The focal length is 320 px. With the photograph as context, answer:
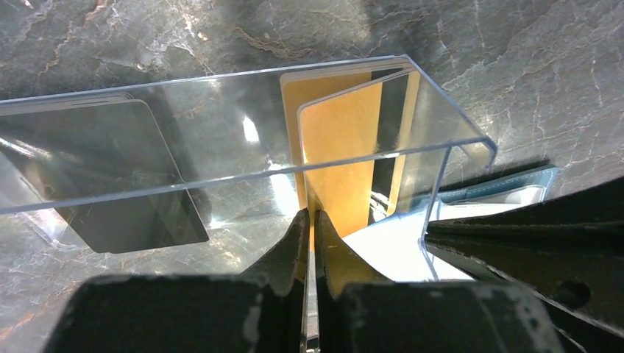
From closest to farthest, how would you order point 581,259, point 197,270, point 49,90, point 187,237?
point 581,259, point 49,90, point 187,237, point 197,270

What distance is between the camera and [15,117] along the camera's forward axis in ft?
0.40

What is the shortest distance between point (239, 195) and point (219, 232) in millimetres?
34

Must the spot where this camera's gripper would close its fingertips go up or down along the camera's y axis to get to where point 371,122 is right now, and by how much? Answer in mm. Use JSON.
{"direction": "up", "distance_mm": 42}

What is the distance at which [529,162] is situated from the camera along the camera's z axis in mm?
193

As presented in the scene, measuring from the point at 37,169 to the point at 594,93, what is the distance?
0.876 ft

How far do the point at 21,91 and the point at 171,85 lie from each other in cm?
5.4

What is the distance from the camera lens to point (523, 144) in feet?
0.60

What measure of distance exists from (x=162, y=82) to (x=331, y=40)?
69 mm

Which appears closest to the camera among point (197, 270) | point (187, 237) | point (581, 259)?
point (581, 259)

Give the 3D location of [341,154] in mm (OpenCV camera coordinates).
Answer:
(10, -10, 140)

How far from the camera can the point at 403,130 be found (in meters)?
0.14

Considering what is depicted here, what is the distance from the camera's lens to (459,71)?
0.470 ft

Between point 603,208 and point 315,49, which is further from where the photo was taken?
point 315,49

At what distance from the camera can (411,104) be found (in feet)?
0.45

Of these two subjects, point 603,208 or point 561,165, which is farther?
point 561,165

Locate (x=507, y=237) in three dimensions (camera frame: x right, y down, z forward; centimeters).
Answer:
(7.1, 2.2, 11.9)

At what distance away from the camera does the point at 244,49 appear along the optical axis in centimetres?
12.2

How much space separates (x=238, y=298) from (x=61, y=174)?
14.7 cm

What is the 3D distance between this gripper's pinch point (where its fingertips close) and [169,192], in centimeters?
7.7

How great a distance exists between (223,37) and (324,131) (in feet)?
0.18

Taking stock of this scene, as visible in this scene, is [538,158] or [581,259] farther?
[538,158]

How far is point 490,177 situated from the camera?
19.7 cm

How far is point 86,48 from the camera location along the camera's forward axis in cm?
11.3

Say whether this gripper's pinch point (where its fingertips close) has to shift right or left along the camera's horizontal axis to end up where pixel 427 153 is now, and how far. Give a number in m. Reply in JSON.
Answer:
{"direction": "right", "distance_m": 0.062}

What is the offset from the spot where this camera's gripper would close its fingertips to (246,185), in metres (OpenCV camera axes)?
(-0.036, -0.014, 0.021)

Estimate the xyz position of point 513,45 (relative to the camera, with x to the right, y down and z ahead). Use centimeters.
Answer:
(8.6, -5.8, 13.8)
